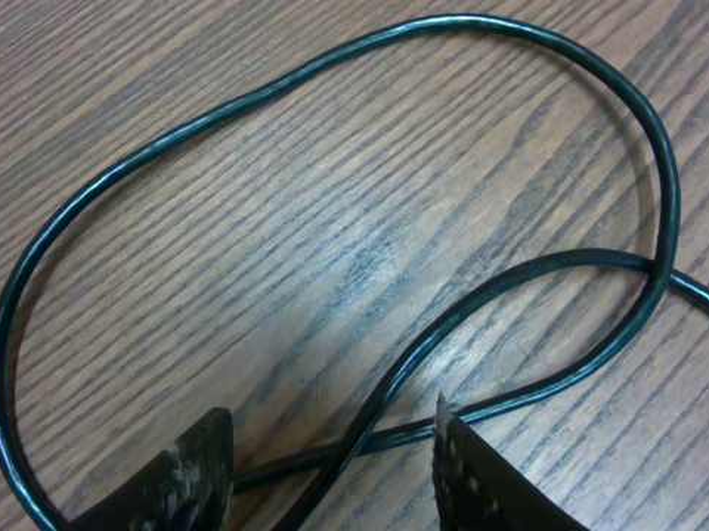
pixel (x=253, y=52) vs pixel (x=646, y=484) depth delta (centimetres) ... 2.7
pixel (x=606, y=78) vs pixel (x=55, y=441) depth delta (centimetres) ... 2.2
measured depth of pixel (x=415, y=214) (centimetres) ... 14.8
pixel (x=553, y=68)–pixel (x=606, y=78) distance (centimetres) ... 1.7
estimated 3D distance, pixel (x=646, y=484) to pixel (x=55, y=441) (centimetres) ... 16.5
